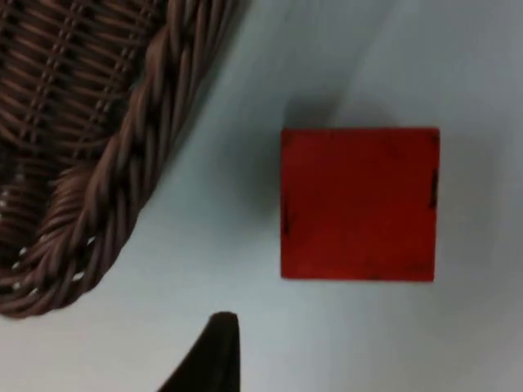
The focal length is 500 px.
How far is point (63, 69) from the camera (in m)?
0.194
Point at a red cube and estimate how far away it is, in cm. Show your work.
Location: (360, 187)
Opposite edges: (281, 204), (436, 204)
Size in the image = 436 - 281 = 155 px
True size ≈ 4.9 cm
Distance from the camera = focal length * true size / size in the image = 500 * 4.9 / 155 = 15.8 cm
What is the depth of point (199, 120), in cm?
20.7
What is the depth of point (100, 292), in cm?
22.0
